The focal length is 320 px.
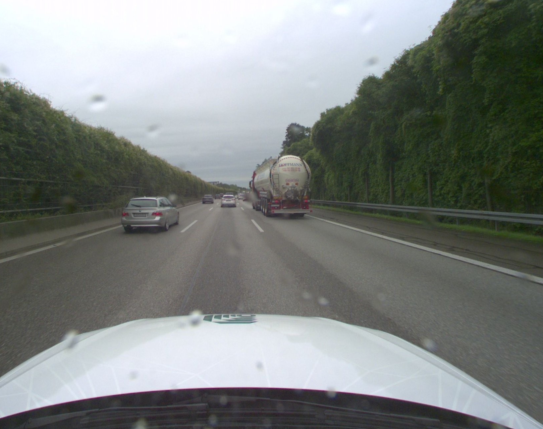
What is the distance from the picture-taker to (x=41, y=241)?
9.15 meters

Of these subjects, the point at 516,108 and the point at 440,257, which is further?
the point at 516,108

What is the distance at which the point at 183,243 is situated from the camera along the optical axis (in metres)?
9.84

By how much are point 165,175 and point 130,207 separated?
20.2 m

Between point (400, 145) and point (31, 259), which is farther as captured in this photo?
point (400, 145)

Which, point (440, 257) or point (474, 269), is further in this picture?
point (440, 257)

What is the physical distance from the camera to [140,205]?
10880mm

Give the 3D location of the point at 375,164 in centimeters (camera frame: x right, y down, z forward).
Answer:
(782, -398, 2637)

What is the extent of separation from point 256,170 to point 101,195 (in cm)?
1591

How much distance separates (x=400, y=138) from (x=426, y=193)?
3500mm

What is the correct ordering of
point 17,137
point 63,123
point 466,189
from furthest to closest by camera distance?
point 466,189 > point 63,123 > point 17,137

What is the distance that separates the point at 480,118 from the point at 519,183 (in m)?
3.39

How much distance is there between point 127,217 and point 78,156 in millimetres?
4267

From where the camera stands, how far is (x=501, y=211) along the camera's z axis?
15.3 metres

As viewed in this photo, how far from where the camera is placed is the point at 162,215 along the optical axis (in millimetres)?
12401

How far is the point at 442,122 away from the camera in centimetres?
1619

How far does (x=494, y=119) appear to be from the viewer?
46.5ft

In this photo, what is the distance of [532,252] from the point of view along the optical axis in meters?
8.93

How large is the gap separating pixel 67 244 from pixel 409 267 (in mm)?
9517

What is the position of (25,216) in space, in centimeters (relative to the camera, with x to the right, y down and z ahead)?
(-747, 8, 876)

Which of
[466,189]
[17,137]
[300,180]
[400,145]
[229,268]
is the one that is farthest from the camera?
[400,145]

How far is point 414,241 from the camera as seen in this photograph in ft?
35.1

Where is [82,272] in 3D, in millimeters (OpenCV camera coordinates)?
(-3770, 1141, 5991)
